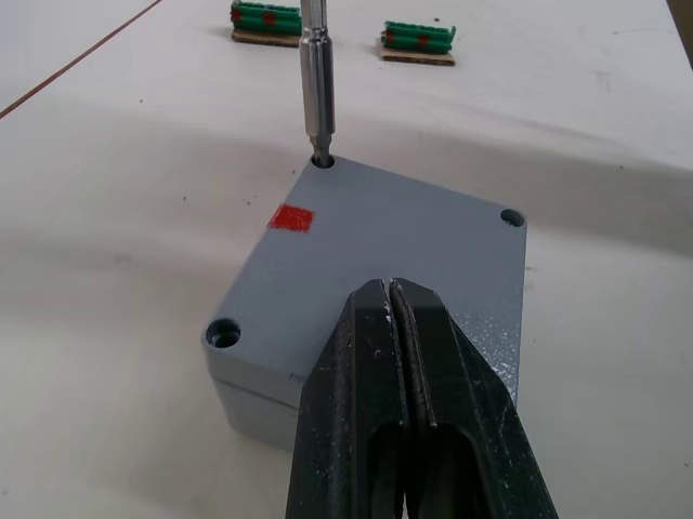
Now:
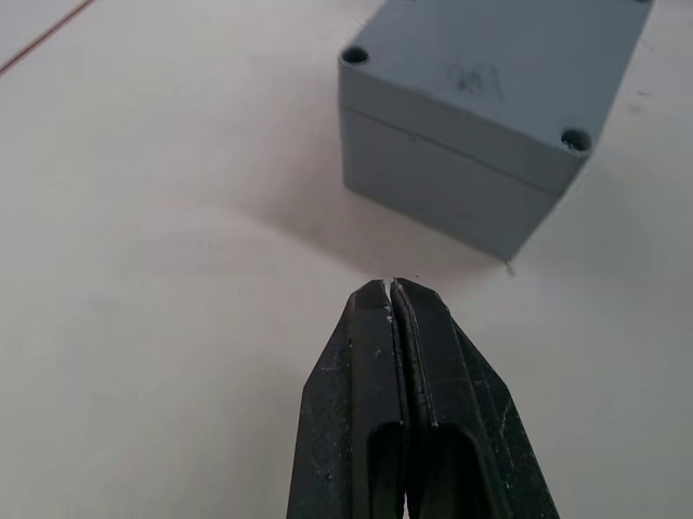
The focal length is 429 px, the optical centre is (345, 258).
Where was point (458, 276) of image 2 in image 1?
out of view
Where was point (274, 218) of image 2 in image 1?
[140, 490]
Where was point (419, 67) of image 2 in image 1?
[299, 346]
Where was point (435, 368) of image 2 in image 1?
on the gripper
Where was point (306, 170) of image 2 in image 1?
[182, 409]
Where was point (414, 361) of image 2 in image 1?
on the gripper
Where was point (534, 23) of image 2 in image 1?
[421, 265]
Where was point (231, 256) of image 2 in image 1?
out of view
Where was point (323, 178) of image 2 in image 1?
[203, 418]
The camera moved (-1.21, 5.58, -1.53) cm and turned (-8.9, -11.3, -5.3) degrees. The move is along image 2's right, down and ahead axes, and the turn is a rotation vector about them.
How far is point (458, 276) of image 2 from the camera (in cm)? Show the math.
Same point in image 1: out of view, so can't triangulate
Depth by eye ~ 14.5 cm
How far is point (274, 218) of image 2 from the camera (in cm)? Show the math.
Same point in image 1: (140, 490)
Lens distortion: small
With the camera's turn undone = (140, 490) rotated by (8.9, 11.3, 5.3) degrees = (231, 384)
Parallax in y = 384 - 218 = 166 px
Pixels from centre = 384 - 258 = 126 px
Depth = (focal length * move down - pixels from centre * move ahead) / parallax = (429 * 5.58 - 126 * (-1.53)) / 166 = (2393.82 - (-192.78)) / 166 = 2586.6 / 166 = 15.6 cm
